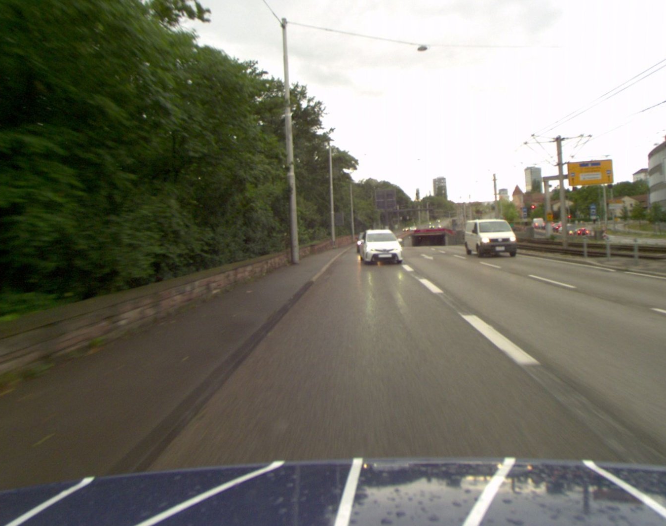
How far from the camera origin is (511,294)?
1110cm

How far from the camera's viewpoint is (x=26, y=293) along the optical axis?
6.79 metres

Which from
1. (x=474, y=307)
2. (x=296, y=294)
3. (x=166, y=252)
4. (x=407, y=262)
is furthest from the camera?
(x=407, y=262)

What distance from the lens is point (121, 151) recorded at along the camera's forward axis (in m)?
7.86

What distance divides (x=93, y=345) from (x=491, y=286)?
10.2m

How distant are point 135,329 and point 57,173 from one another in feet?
8.50

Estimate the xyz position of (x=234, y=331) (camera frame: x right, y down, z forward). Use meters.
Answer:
(-1.59, 1.11, 7.59)

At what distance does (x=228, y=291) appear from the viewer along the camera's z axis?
12.0m

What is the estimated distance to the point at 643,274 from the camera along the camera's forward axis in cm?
1381

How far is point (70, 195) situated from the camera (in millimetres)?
6969

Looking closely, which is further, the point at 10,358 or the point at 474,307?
the point at 474,307

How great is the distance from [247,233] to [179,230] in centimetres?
689

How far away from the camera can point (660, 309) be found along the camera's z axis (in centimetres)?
863

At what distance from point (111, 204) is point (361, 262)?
1565cm

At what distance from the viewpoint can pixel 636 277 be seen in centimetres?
1325

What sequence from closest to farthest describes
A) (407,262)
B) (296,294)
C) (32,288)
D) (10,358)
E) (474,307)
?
(10,358)
(32,288)
(474,307)
(296,294)
(407,262)

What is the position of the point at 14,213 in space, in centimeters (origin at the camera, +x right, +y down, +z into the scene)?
(-418, -66, 618)

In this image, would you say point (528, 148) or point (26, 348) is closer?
point (26, 348)

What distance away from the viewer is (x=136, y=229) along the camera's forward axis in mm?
8574

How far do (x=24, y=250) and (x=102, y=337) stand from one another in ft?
5.10

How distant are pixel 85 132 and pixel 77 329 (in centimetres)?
315

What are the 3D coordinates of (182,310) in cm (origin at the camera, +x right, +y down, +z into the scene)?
(-291, 91, 906)

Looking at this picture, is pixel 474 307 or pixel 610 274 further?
pixel 610 274
